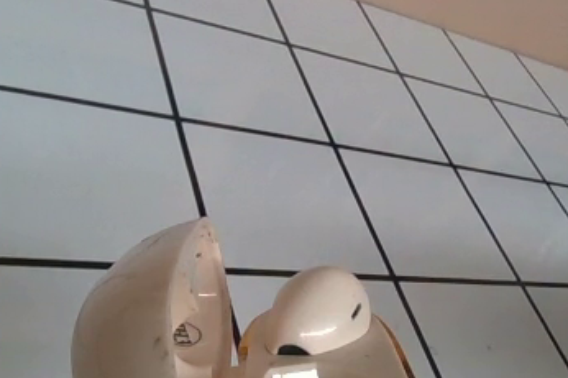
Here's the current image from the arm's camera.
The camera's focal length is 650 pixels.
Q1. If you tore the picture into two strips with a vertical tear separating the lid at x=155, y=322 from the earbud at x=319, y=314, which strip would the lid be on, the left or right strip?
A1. left

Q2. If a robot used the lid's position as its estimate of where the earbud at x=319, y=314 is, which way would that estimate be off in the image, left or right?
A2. left

